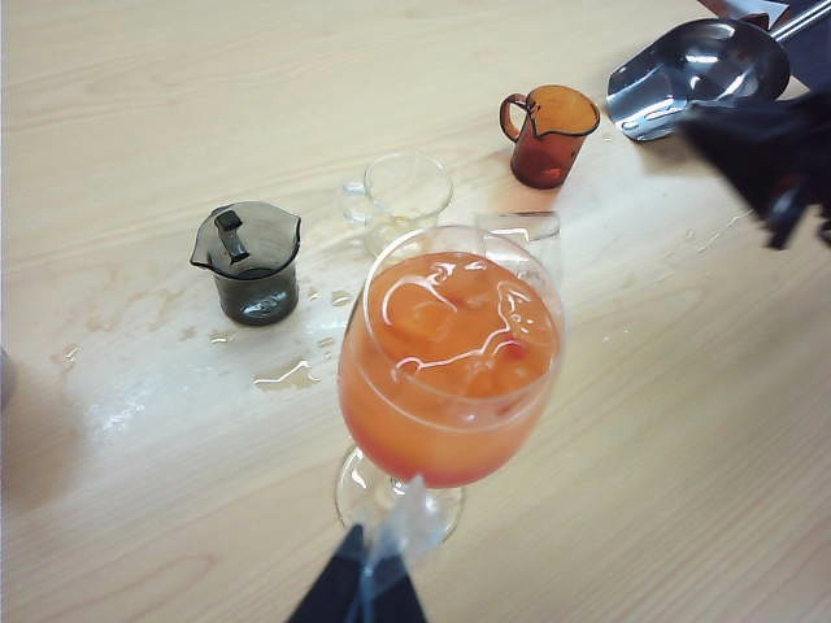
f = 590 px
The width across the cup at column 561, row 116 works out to 2.5 inches.
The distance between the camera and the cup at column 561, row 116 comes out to 18.6 inches.
